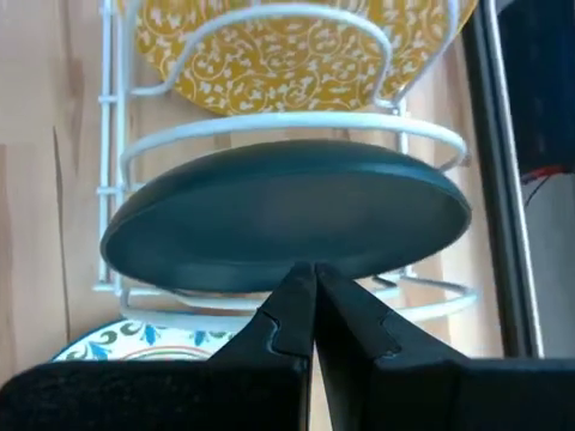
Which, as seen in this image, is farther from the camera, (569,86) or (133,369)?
(569,86)

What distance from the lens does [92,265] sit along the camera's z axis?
0.286m

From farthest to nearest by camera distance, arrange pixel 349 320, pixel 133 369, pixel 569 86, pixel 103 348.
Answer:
pixel 569 86, pixel 103 348, pixel 349 320, pixel 133 369

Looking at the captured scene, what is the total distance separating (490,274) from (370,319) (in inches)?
12.97

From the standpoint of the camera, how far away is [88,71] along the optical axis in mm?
297

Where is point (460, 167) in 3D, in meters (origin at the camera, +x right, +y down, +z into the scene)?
(0.159, -0.045, 0.356)

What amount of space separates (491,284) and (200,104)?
11.67 inches

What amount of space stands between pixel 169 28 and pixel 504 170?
1.001ft

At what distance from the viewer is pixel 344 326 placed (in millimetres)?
72

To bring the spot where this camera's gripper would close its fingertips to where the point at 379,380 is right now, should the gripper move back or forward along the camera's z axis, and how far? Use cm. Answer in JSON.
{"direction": "back", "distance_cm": 5.4}

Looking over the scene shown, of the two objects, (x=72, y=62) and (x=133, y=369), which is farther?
(x=72, y=62)

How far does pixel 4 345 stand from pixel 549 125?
1.230 meters

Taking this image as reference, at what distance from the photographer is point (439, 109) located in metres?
0.356

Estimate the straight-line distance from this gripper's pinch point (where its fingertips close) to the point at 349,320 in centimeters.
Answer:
3.8

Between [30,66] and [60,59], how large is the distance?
22 millimetres

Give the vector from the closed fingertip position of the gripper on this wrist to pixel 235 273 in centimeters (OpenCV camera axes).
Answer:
(-3.4, 0.8, 6.6)

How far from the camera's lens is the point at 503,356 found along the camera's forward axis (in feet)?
1.137

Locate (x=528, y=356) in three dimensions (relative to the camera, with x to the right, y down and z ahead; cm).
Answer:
(21.1, 12.3, 33.7)

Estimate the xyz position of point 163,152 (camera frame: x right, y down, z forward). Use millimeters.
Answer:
(-96, -49, 303)

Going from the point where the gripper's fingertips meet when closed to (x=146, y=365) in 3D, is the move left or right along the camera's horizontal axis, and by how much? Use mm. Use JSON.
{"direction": "left", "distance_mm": 24}

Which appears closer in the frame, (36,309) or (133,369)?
(133,369)

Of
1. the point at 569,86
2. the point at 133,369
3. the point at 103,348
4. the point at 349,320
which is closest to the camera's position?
the point at 133,369

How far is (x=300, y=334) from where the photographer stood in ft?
0.216

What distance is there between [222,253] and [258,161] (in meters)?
0.056

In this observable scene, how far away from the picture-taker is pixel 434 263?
342mm

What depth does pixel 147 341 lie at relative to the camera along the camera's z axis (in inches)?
11.17

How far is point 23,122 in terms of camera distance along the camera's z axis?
0.285 meters
